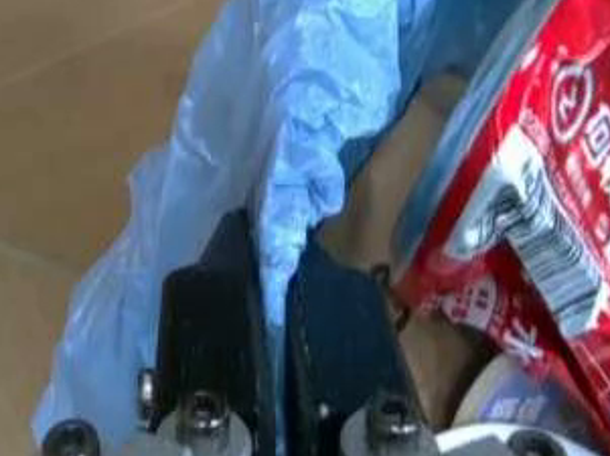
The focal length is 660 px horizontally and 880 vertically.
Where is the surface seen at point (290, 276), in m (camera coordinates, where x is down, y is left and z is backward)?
(0.006, 0.003, -0.099)

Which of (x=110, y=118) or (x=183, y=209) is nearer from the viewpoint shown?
(x=183, y=209)

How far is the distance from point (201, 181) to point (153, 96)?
1.029 feet

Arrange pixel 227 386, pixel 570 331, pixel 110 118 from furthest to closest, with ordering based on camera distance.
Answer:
pixel 110 118, pixel 570 331, pixel 227 386

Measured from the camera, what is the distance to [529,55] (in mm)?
99

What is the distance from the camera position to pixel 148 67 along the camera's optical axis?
43.0 cm

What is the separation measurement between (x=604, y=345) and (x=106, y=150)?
334 millimetres

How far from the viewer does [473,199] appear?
0.10m

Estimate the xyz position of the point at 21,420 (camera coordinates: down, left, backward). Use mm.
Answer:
(75, 147, -320)

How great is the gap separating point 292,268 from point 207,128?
37mm

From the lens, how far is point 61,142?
38.3 centimetres

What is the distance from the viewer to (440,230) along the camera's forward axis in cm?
10.4

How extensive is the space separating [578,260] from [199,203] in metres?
0.07

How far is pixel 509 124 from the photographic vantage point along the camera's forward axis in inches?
3.87

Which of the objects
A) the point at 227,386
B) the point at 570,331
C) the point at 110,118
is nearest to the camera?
the point at 227,386

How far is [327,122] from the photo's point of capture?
9.9cm

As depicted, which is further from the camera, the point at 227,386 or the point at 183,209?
the point at 183,209

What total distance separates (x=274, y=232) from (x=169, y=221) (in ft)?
0.14

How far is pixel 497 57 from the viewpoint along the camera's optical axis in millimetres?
105

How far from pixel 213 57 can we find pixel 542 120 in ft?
0.19

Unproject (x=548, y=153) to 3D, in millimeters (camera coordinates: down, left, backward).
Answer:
(-8, -34, -102)

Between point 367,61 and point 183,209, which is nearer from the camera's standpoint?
point 367,61

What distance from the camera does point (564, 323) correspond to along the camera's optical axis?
111mm
